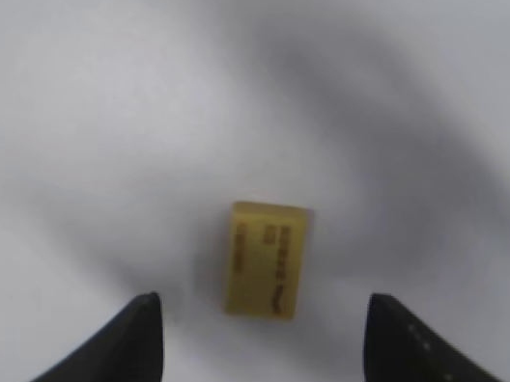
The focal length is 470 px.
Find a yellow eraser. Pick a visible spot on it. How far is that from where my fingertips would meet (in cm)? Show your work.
Where the fingertips would meet: at (261, 325), depth ≈ 12.0 cm
Yellow eraser: at (268, 232), depth ≈ 13.7 cm
Forward = object depth - fingertip depth = 13.7 - 12.0 = 1.7 cm
Right of the fingertips ≈ 0.2 cm
Down from the fingertips ≈ -2.2 cm
Straight-line distance = sqrt(forward^2 + right^2 + down^2) = sqrt(1.7^2 + 0.2^2 + (-2.2)^2) = 2.8 cm
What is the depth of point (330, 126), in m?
0.138
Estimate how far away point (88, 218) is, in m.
0.146
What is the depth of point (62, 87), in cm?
13.5
